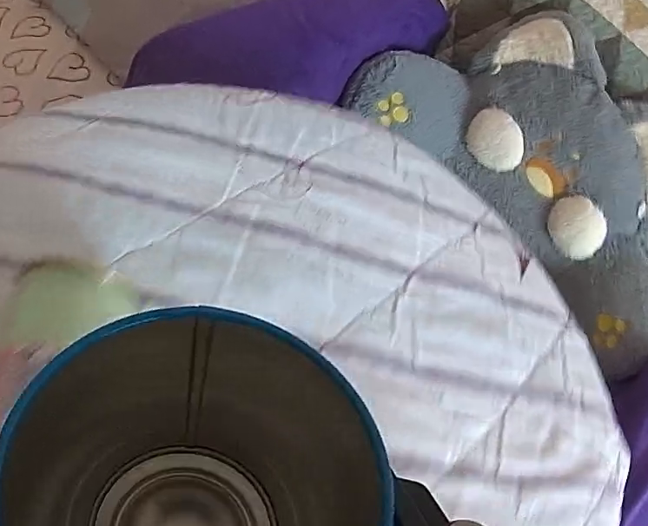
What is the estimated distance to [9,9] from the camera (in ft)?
3.134

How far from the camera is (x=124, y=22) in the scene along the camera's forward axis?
0.897 metres

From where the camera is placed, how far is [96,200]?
1.017 feet

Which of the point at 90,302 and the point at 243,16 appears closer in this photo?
the point at 90,302

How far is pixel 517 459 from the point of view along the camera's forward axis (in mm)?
321

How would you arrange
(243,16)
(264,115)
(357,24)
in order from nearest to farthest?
(264,115) → (243,16) → (357,24)

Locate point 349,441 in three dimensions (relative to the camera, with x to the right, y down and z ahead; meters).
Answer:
(0.006, 0.033, 0.096)

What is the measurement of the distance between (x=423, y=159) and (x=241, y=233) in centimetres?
17.5

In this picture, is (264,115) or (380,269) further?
(264,115)

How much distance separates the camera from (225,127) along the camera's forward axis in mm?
373

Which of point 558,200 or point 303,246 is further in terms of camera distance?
point 558,200

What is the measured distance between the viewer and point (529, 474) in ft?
1.045

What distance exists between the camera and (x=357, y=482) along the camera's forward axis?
0.093m

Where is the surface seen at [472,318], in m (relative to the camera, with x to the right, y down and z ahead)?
(0.104, 0.037, 0.362)

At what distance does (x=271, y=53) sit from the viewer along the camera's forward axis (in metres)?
0.665

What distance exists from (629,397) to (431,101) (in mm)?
525

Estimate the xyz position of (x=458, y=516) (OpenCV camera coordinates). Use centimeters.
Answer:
(8.8, 14.6, 29.0)

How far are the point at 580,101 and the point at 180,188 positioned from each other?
671 mm

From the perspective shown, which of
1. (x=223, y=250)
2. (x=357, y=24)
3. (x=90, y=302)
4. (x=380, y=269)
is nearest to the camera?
(x=90, y=302)

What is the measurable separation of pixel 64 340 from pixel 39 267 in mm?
43

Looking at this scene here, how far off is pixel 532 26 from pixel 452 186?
0.549 m

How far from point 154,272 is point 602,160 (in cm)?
70.8

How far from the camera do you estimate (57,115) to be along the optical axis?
340 millimetres
